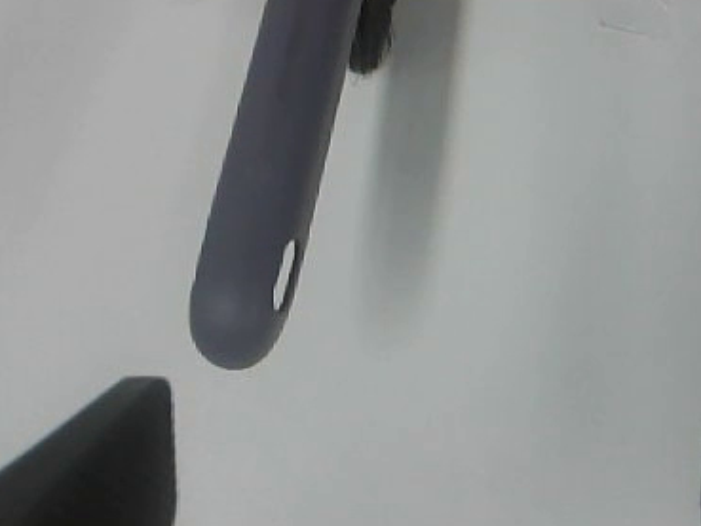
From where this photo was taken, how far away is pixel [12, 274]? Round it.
0.43 meters
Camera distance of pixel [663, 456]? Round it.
0.39 meters
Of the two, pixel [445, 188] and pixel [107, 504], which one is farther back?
pixel [445, 188]
